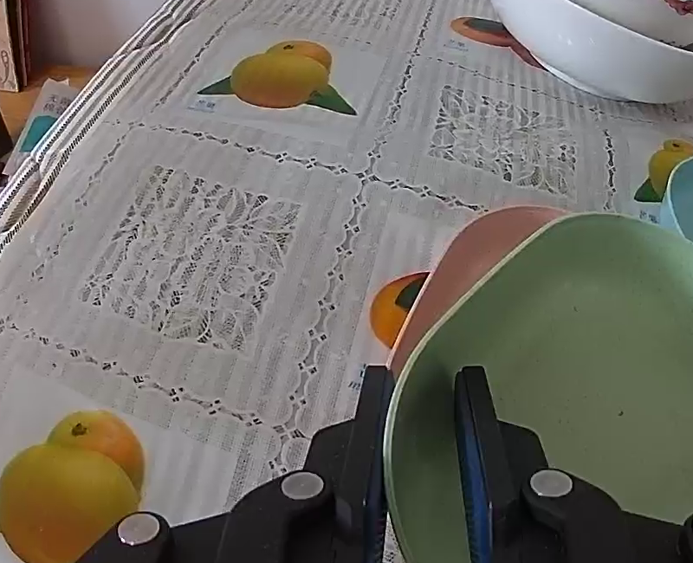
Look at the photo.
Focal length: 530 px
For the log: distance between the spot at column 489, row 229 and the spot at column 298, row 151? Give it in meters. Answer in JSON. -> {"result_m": 0.104}
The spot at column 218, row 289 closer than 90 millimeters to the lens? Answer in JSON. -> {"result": false}
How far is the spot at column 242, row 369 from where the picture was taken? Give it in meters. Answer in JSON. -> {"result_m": 0.191}
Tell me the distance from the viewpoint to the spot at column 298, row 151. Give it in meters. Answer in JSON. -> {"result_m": 0.254}
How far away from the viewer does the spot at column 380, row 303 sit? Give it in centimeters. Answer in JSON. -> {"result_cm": 21.1}
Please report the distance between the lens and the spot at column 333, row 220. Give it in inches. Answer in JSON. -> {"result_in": 9.1}
